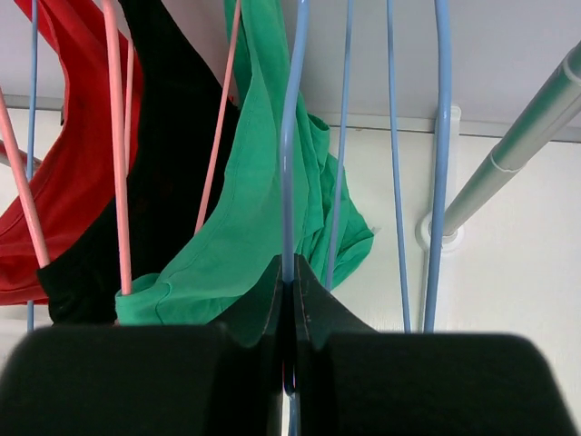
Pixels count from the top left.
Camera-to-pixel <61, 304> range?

17.1 centimeters

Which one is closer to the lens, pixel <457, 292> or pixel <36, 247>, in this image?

pixel <36, 247>

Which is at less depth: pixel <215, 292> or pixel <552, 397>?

pixel <552, 397>

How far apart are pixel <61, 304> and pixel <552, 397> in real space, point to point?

19.7 centimeters

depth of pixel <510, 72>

42.3 centimeters

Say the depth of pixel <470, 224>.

48.5 centimeters

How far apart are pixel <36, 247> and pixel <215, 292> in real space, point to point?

9.1 centimeters

